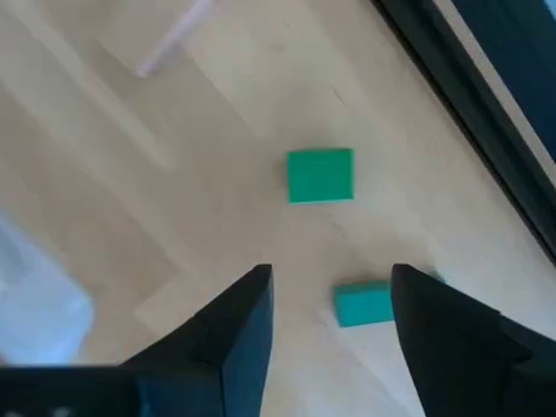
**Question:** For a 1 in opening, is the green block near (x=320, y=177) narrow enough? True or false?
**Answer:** False.

